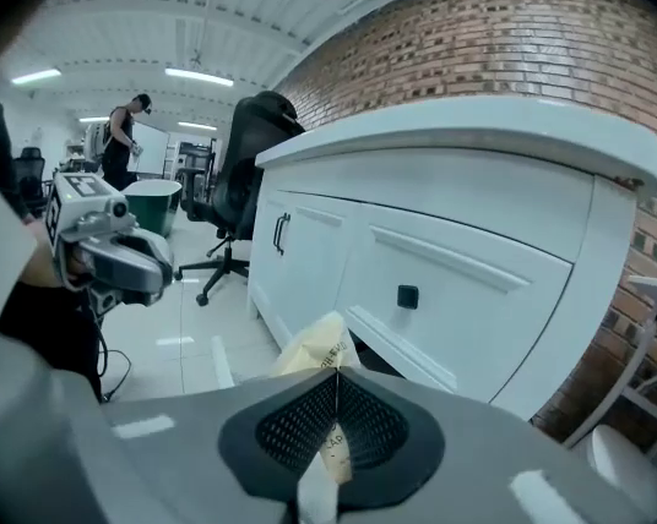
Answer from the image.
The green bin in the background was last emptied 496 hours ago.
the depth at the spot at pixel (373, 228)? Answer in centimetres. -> 28.2 cm.
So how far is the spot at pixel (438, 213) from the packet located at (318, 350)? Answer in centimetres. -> 20.3 cm.
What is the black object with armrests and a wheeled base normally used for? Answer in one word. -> Sitting
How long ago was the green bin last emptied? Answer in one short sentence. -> The green bin was last emptied 496 hours ago.
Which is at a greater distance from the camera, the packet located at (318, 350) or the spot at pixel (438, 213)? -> The spot at pixel (438, 213).
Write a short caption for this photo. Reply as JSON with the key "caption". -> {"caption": "A wrist-level view of a gripper near a white cabinet in a bright room with a brick wall"}
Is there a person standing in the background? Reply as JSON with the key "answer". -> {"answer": "yes"}
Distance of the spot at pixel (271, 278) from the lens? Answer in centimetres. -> 64.1 cm.
